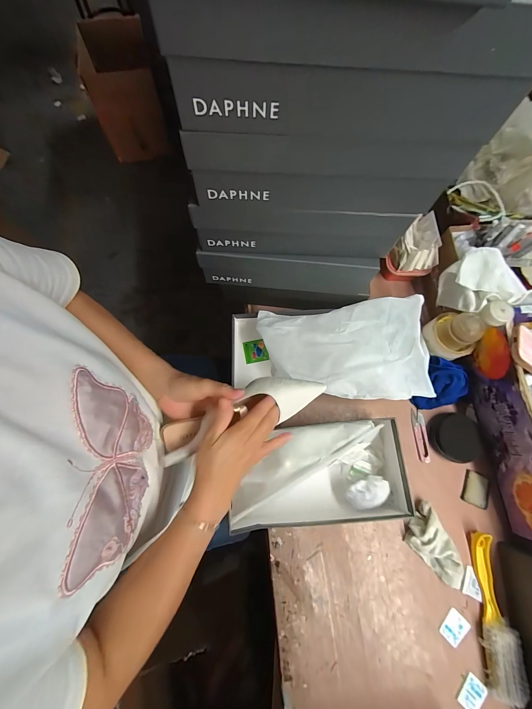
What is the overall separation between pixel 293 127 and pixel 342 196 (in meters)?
0.11

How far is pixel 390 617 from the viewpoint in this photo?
48.0cm

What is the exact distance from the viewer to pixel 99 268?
138.9 centimetres

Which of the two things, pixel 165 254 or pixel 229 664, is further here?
pixel 165 254

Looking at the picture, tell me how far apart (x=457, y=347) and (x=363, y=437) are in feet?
0.92

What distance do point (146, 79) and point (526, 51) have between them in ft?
5.05

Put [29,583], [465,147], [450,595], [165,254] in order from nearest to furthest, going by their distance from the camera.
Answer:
[29,583] → [465,147] → [450,595] → [165,254]

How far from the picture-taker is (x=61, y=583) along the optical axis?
0.21 metres

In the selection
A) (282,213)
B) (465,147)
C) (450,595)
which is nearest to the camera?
(465,147)

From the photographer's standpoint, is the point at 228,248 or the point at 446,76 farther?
the point at 228,248

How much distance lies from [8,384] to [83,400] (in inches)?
2.33

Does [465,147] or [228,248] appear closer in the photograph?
[465,147]

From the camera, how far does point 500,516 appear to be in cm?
53.0

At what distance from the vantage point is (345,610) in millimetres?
483

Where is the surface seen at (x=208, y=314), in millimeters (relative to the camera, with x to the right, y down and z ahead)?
(-310, -214, 1502)

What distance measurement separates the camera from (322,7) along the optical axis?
177mm

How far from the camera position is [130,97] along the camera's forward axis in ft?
4.19

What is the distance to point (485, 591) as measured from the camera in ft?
1.61

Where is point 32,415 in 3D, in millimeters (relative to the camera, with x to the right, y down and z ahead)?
(-183, 48, 220)

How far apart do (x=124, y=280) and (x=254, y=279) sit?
1.16 metres

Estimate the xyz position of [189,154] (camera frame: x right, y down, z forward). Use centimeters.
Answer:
(-7.8, -20.2, 28.3)

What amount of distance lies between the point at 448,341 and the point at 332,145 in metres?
0.46

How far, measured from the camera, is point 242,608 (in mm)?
1054
